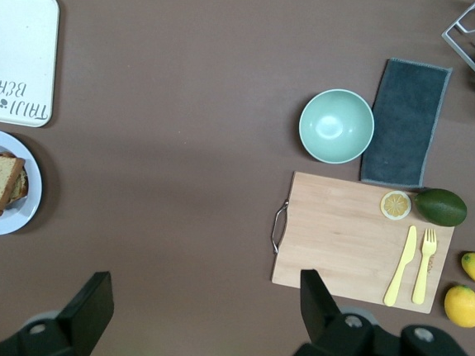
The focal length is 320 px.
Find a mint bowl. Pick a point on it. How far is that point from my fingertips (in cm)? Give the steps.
Where the fingertips would meet: pixel (207, 275), depth ~ 16.4 cm
Mint bowl: pixel (337, 122), depth ~ 60.5 cm
Forward = object depth - fingertip depth = 60.5 - 16.4 = 44.1 cm
Right of the fingertips ~ 21.8 cm
Down from the fingertips ~ -12.9 cm
Straight-line distance = sqrt(forward**2 + right**2 + down**2) = sqrt(44.1**2 + 21.8**2 + (-12.9)**2) = 50.9 cm
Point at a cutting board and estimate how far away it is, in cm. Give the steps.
Position in the image: (339, 235)
Edge pixels: (285, 226), (445, 258)
Span in pixels = sqrt((445 - 285)**2 + (258 - 226)**2) = 163 px
Actual span ~ 32.2 cm
Depth = focal length * actual span / span in pixels = 320 * 32.2 / 163 = 63.2 cm
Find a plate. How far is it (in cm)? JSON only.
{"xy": [21, 211], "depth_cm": 65.2}
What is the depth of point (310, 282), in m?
0.134
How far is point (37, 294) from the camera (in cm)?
70.3
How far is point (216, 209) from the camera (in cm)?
65.3
